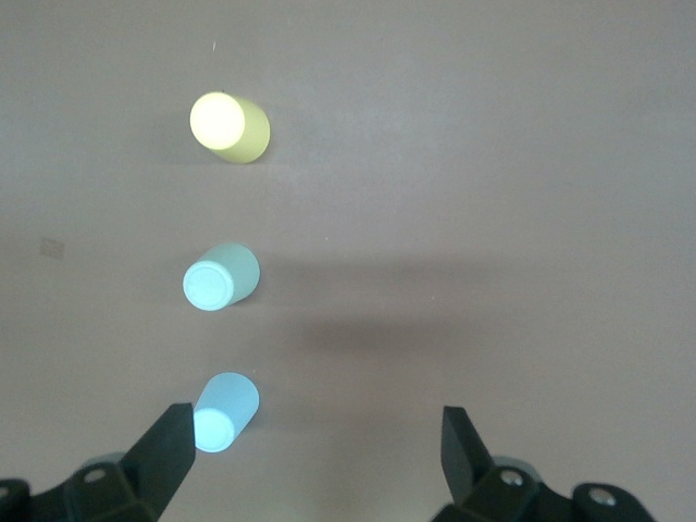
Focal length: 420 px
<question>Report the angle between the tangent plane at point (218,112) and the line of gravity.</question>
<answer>Roughly 86 degrees.</answer>
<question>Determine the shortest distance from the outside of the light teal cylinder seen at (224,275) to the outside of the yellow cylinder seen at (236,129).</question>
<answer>Roughly 0.096 metres.</answer>
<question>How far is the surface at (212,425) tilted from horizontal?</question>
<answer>Roughly 8 degrees.</answer>
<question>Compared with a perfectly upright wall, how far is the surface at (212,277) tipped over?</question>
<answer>Roughly 87 degrees.</answer>
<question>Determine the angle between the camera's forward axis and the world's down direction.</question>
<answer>Roughly 10 degrees.</answer>
